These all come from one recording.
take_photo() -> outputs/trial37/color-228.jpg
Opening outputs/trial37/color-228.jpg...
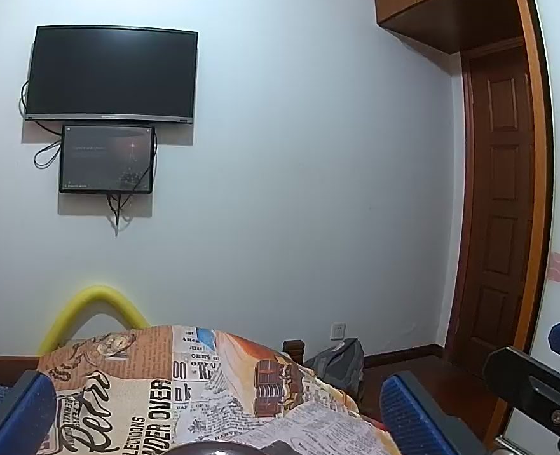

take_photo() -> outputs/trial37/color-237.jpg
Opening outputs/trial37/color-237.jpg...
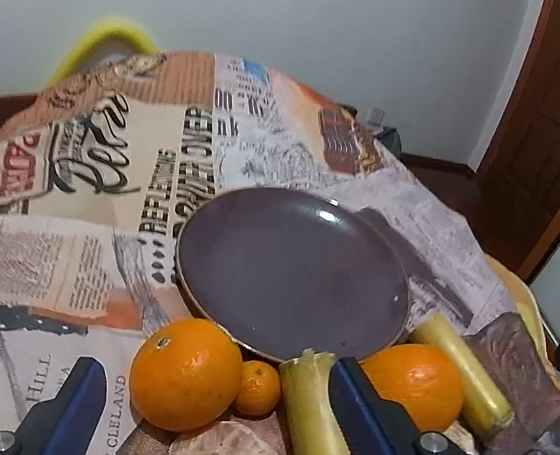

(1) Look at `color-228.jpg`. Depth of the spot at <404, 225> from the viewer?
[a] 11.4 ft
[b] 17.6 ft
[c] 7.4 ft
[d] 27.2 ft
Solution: c
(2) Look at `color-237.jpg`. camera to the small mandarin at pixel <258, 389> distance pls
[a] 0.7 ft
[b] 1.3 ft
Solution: a
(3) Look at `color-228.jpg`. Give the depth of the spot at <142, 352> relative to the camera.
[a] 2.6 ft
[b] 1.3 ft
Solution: a
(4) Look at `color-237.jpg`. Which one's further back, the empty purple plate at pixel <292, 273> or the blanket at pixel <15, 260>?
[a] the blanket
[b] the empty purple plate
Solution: b
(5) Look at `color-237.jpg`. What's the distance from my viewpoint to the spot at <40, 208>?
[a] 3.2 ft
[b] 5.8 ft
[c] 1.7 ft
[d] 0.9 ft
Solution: d
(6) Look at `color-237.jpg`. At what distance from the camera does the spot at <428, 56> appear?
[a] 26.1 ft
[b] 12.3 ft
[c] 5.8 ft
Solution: c
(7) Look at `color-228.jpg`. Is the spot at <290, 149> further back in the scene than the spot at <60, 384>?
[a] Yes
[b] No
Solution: a
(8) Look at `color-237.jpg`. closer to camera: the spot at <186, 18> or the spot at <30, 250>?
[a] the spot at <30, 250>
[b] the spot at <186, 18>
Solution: a
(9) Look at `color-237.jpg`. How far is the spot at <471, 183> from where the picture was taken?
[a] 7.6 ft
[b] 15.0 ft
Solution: a
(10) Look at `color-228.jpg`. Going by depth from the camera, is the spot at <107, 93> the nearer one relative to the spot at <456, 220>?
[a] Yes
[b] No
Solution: a
